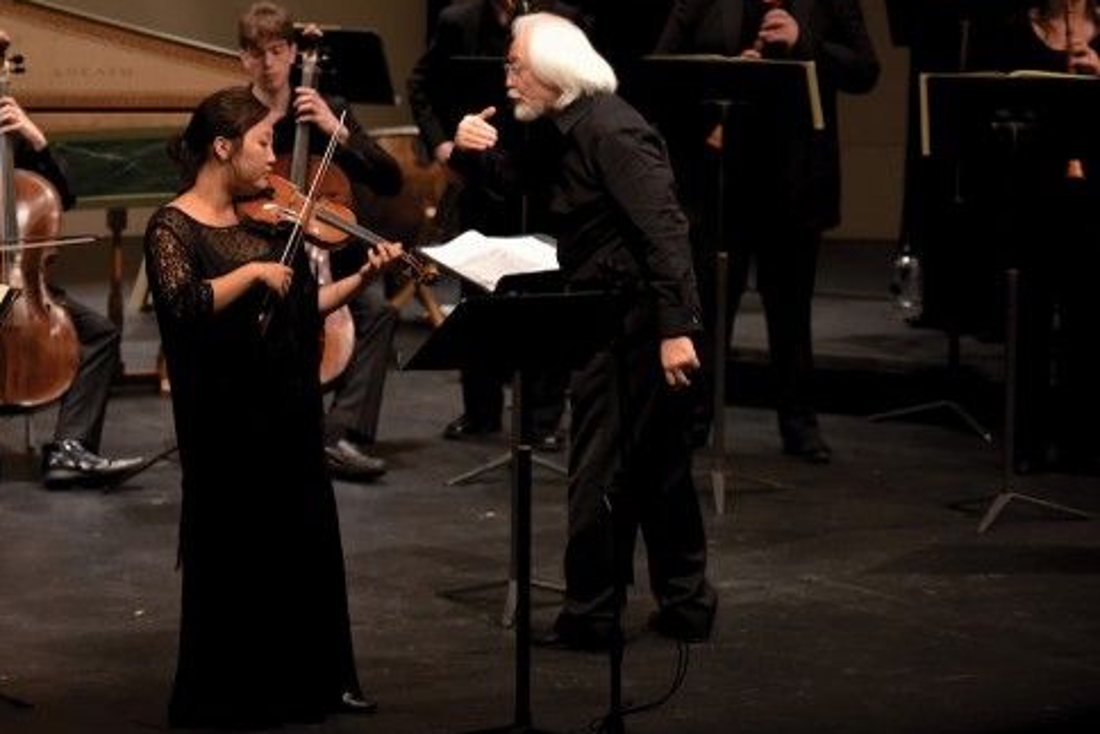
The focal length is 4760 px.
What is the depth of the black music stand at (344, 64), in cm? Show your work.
Edges: (297, 47), (385, 48)
Real size ≈ 26.4 cm
Size in pixels = √((385 − 297)² + (48 − 47)²) = 88 px
Depth = focal length × real size / size in pixels = 4760 × 26.4 / 88 = 1428.0 cm
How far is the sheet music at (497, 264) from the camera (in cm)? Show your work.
Edges: (421, 254), (559, 266)
Real size ≈ 30.7 cm
Size in pixels = √((559 − 421)² + (266 − 254)²) = 139 px
Depth = focal length × real size / size in pixels = 4760 × 30.7 / 139 = 1051.3 cm
